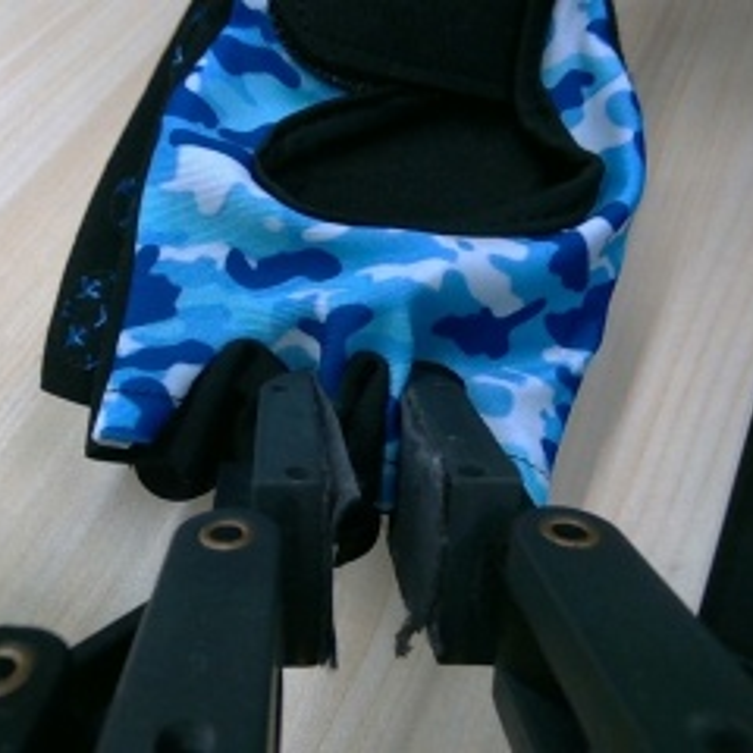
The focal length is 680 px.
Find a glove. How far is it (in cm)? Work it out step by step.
Pixel: (368, 192)
Edge pixels: (73, 254), (622, 254)
Size in pixels = 622 − 73 = 549 px
Actual size ≈ 8.4 cm
Distance = focal length × actual size ÷ size in pixels = 680 × 8.4 ÷ 549 = 10.4 cm
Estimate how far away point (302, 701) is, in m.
0.120
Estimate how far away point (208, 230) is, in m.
0.096
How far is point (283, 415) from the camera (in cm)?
8.5
